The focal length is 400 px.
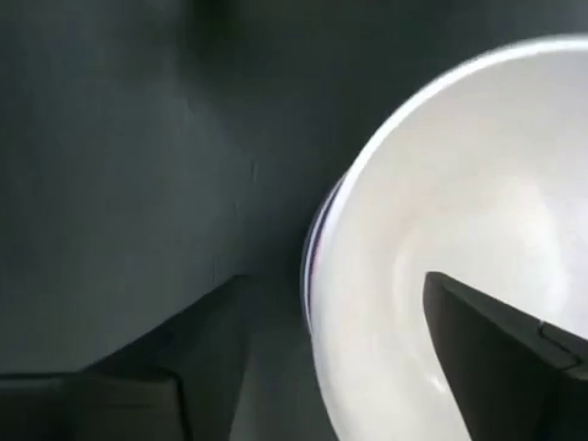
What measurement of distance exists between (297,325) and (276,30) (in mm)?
202

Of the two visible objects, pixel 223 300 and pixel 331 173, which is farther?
pixel 331 173

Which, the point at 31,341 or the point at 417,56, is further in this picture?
the point at 417,56

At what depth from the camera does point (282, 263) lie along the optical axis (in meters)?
0.26

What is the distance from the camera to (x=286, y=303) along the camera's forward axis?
0.26 meters

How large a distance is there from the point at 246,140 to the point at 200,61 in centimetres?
6.2

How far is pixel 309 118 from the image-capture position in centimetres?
27.2

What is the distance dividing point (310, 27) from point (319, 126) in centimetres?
7.1

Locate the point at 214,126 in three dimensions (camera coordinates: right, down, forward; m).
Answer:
(-0.053, -0.062, 0.266)

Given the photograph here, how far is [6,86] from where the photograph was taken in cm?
25.8

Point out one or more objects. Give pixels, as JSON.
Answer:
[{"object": "white bowl", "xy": [522, 184]}]

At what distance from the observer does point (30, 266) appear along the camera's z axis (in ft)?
0.83

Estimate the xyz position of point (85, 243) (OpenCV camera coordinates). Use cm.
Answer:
(-13.3, 1.5, 25.5)

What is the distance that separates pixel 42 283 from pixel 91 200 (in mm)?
60

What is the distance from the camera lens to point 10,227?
0.25 m

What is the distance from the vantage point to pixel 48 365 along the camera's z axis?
0.25 meters

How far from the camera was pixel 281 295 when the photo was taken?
26.2 cm

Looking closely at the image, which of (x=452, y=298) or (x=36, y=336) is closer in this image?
(x=452, y=298)
